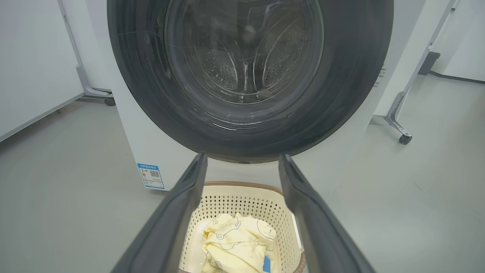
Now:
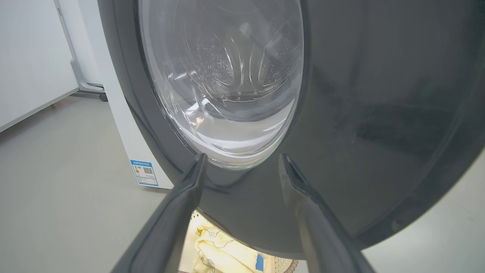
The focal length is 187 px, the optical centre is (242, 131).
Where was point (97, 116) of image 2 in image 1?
[102, 121]
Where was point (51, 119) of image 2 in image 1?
[57, 124]
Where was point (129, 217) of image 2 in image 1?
[136, 220]
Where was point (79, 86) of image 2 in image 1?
[85, 91]
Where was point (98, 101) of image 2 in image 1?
[103, 105]
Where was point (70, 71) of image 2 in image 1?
[76, 77]
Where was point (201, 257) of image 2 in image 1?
[209, 259]
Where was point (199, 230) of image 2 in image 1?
[206, 232]
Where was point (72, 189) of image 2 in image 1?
[79, 192]
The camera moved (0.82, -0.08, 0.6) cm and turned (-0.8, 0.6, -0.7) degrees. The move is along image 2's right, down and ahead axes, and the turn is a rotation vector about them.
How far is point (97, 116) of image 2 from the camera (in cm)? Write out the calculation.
Match in image 1: (102, 121)
Lens distortion: small
Without the rotation = (102, 121) rotated by (0.8, -0.6, 0.7) degrees = (99, 117)
Shift in x = 99 - 97 = 2 px, too small to triangulate
Depth ≈ 90.1 cm
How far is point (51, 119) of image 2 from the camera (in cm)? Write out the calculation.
Match in image 1: (57, 124)
Lens distortion: too large to triangulate
Depth ≈ 86.0 cm
